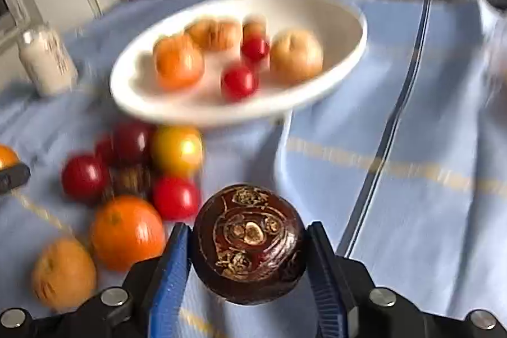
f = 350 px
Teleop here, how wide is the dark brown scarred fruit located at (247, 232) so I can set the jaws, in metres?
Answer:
0.035 metres
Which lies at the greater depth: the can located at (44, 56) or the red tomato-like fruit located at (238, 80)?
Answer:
the can
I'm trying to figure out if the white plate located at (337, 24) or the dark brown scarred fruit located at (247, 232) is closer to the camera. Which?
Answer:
the dark brown scarred fruit
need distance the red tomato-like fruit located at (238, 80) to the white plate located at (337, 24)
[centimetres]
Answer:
13.9 centimetres
